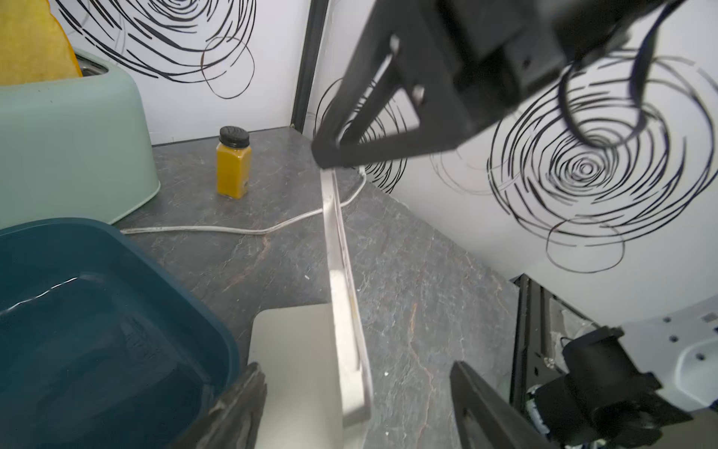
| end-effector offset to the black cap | 18.8 centimetres to the left; 3.1 centimetres up; 33.7 centimetres forward. |
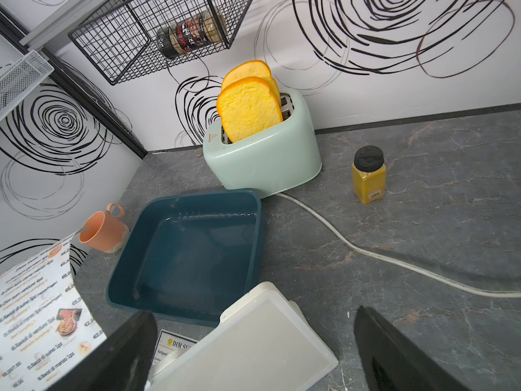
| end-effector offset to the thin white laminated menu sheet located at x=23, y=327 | 19.5 centimetres to the left; 8.7 centimetres down; 5.3 centimetres forward. |
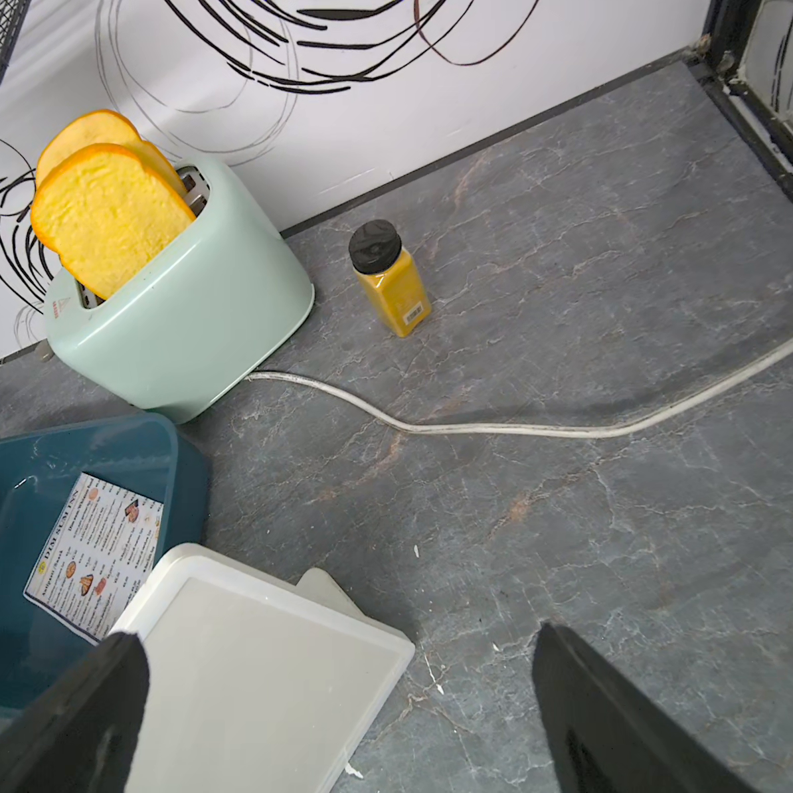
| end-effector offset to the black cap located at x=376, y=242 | 2.7 centimetres to the right; 3.1 centimetres up; 31.3 centimetres forward. |
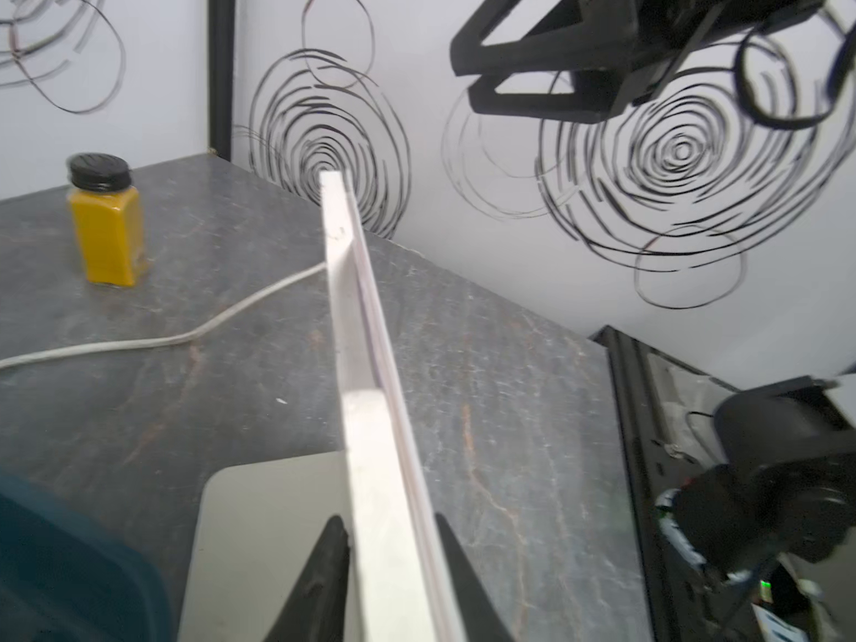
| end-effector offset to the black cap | 23.0 centimetres to the left; 5.0 centimetres up; 25.2 centimetres forward. |
